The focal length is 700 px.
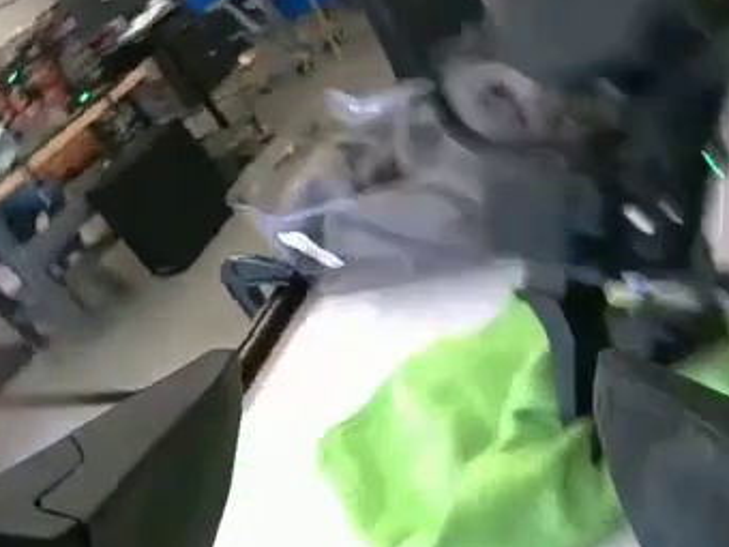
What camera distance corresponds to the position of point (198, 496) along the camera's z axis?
0.09 m

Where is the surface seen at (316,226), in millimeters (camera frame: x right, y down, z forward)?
(-36, -35, 517)

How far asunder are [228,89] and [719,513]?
499.9 centimetres

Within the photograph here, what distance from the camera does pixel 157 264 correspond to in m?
3.64

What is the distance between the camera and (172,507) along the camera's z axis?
77 millimetres

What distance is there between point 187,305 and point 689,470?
3330 millimetres

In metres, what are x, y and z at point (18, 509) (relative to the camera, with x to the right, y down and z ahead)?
(-0.029, 0.020, 0.058)

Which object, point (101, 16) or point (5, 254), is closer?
point (5, 254)

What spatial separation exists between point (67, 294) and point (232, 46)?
6.763ft

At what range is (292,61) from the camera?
486.8 centimetres

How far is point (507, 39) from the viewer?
9.52 inches

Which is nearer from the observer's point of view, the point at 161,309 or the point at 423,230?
the point at 423,230

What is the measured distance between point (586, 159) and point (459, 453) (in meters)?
0.15

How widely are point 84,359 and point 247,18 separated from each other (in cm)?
256.4

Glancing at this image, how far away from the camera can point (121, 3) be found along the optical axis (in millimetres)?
4367

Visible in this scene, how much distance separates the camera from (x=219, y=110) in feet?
15.57

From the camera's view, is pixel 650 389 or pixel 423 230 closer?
pixel 650 389

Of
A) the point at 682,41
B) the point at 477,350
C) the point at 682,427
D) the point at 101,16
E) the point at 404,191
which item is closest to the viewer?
the point at 682,427

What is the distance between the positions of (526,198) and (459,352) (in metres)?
0.14

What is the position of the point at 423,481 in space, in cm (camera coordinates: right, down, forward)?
(2.9, 10.1, 33.8)

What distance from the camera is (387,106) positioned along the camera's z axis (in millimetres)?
563

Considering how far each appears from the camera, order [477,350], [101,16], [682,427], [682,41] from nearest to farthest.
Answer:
1. [682,427]
2. [682,41]
3. [477,350]
4. [101,16]

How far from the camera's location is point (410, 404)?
374mm
